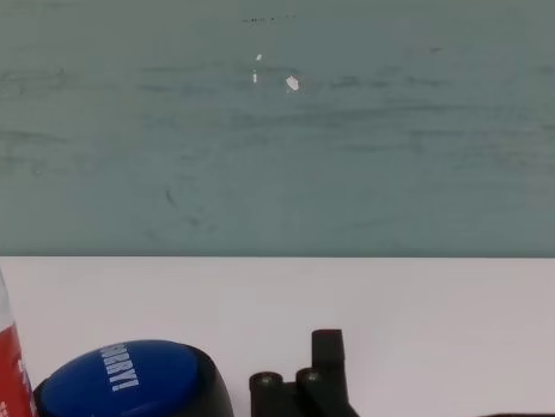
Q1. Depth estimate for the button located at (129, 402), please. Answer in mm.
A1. 280 millimeters from the camera.

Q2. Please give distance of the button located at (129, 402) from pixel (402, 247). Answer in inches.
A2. About 10.4 inches apart.

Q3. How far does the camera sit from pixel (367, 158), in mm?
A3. Close to 484 millimeters.

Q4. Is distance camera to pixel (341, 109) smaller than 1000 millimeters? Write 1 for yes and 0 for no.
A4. 1

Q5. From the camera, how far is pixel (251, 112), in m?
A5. It's 0.499 meters away.

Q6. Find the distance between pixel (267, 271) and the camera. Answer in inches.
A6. Close to 19.7 inches.

